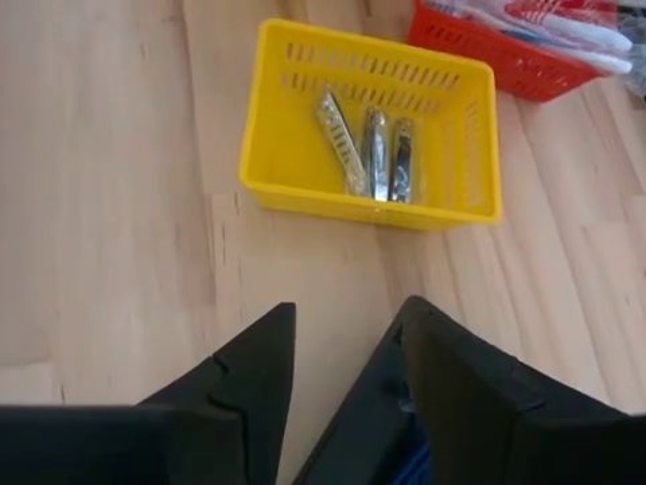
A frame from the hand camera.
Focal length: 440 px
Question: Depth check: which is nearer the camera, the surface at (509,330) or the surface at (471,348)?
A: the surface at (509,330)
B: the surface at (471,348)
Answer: B

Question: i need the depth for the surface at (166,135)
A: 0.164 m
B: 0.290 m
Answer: B

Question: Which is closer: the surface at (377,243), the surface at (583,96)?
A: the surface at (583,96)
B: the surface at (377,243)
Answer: B

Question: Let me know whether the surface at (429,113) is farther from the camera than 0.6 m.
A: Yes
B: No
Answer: B

